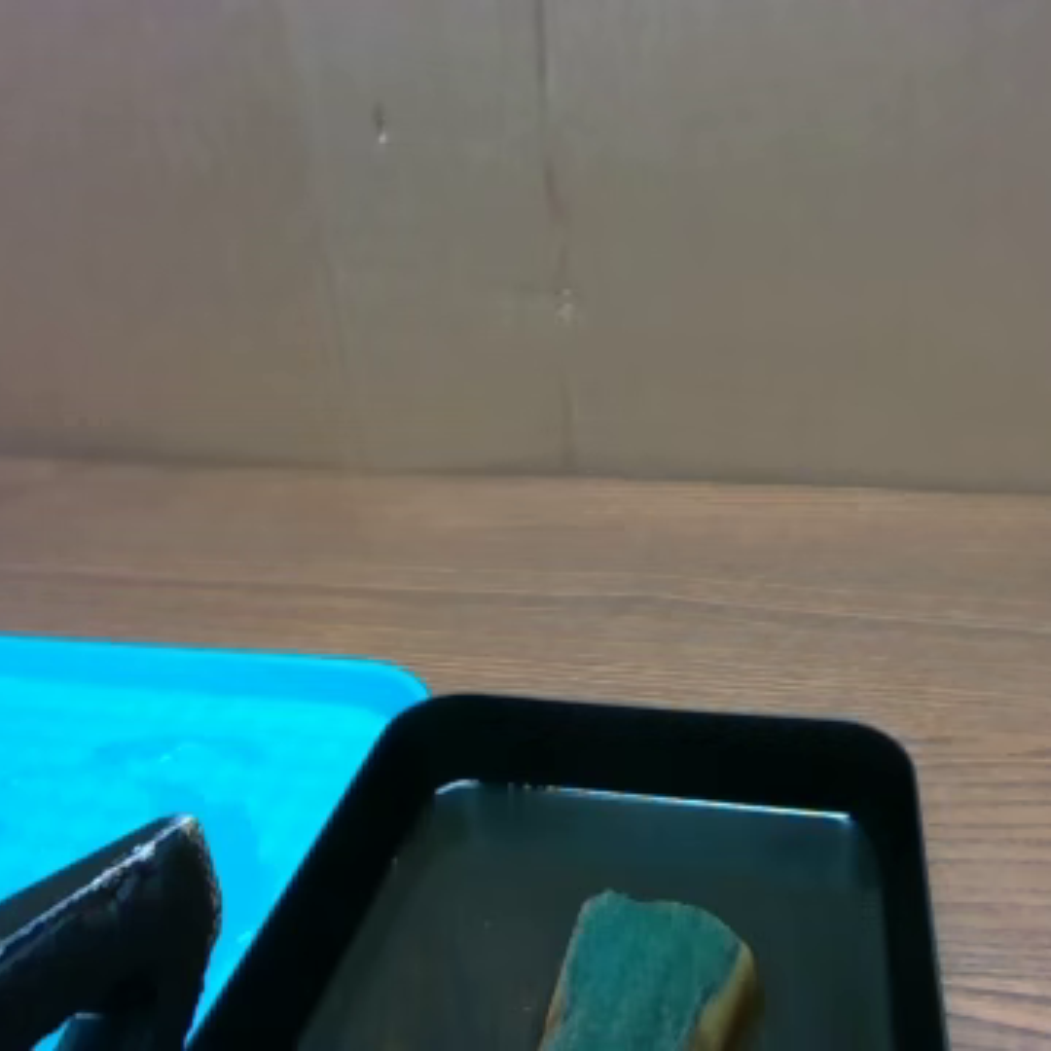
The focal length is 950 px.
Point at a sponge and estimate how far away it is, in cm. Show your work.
Location: (658, 979)
Edge pixels: (561, 970), (754, 970)
Span in pixels = 754 - 561 = 193 px
Actual span ≈ 5.4 cm
Depth = focal length × actual span / span in pixels = 950 × 5.4 / 193 = 26.6 cm
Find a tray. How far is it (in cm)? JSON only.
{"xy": [646, 742], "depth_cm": 35.3}
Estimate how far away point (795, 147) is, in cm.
54.2
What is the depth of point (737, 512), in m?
0.603
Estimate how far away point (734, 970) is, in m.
0.266
